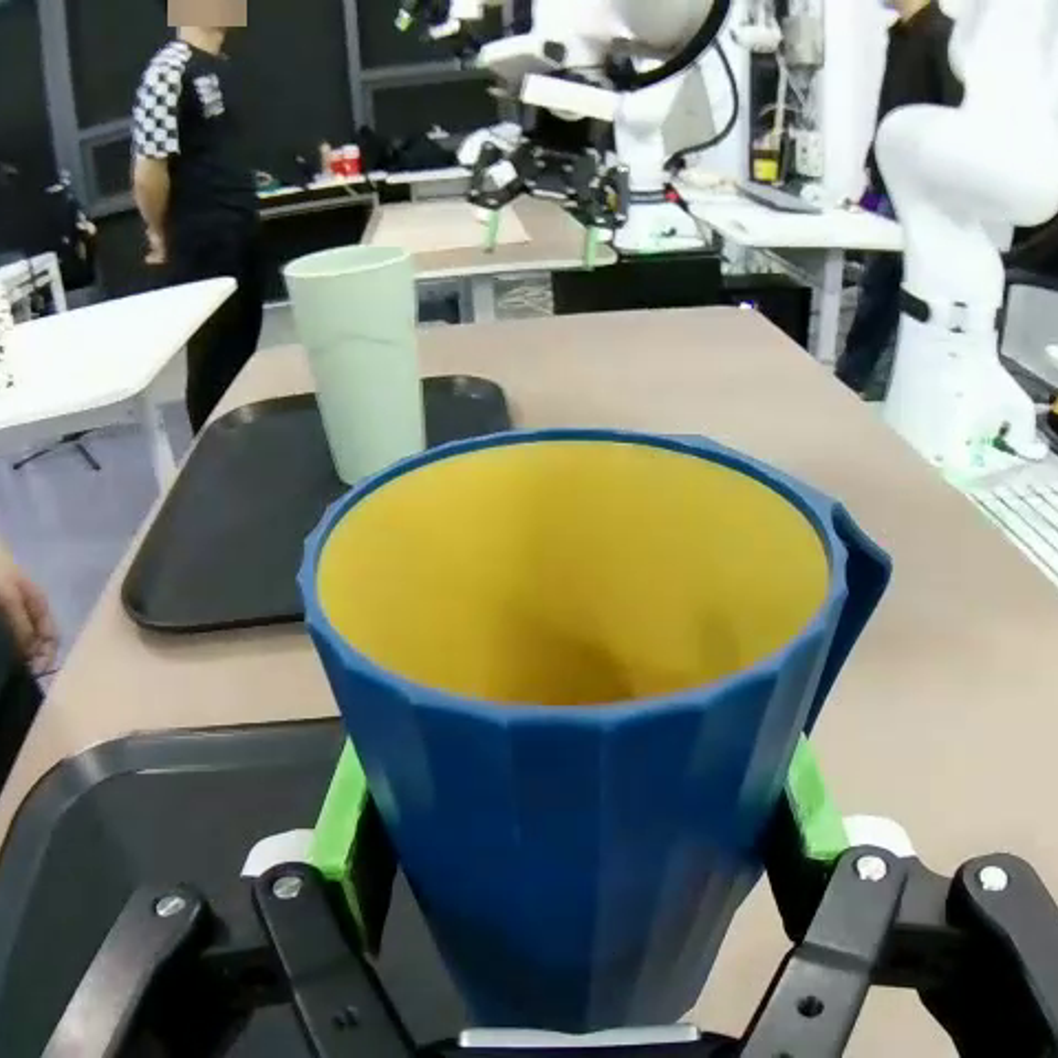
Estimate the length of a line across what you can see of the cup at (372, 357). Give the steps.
Actual size ≈ 7.4 cm
Endpoints: (310, 373), (415, 347)
Size in pixels = √((415 - 310)² + (373 - 347)²) = 108 px
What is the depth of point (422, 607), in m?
0.127
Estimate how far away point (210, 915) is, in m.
0.089
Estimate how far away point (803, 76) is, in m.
3.979
